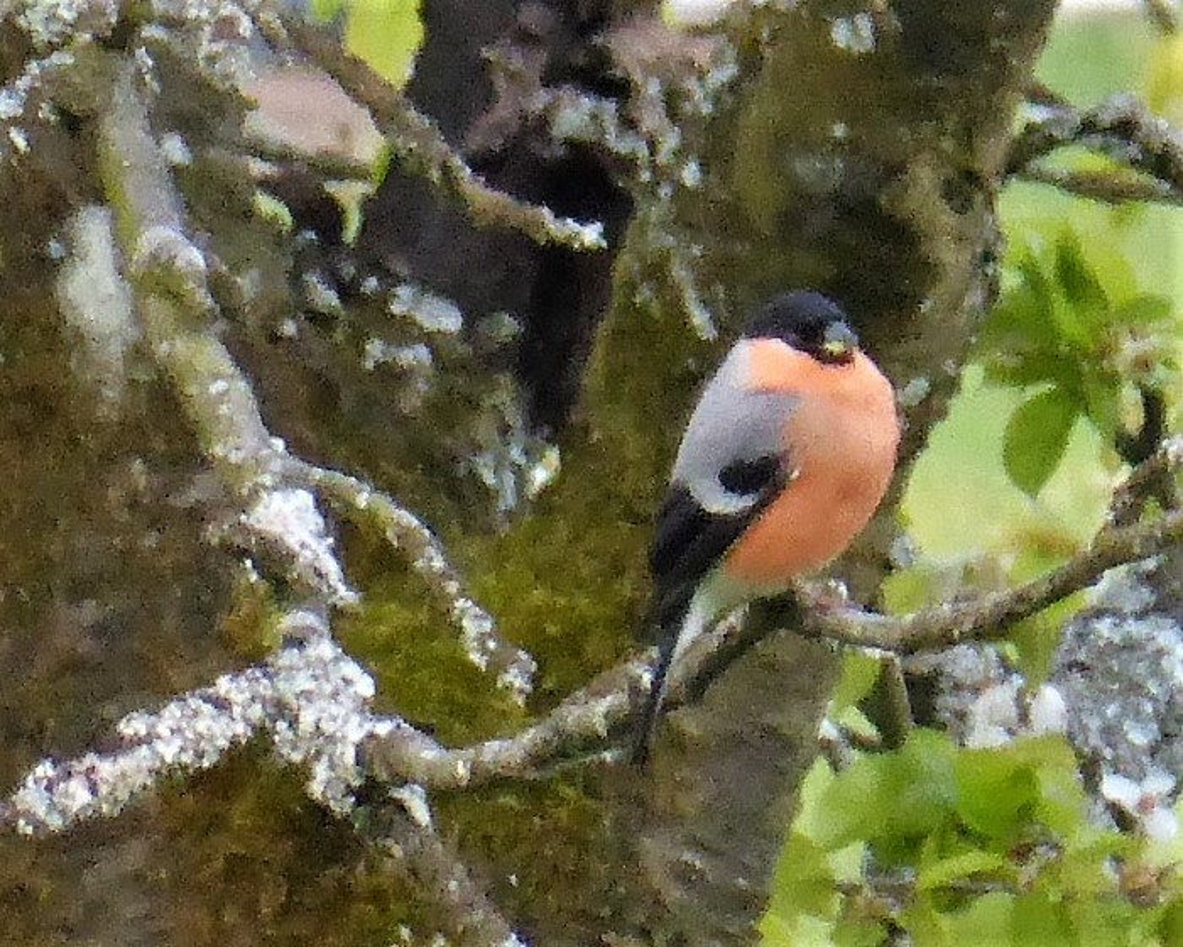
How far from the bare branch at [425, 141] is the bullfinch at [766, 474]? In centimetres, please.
17.2
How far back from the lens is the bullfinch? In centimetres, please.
80.4
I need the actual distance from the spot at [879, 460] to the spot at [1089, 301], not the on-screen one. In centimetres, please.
10.9
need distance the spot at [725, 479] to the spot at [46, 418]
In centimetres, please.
21.1
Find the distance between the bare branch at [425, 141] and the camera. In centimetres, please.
70.9
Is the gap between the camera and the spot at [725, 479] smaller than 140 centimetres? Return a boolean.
True
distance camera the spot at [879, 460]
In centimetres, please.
77.2
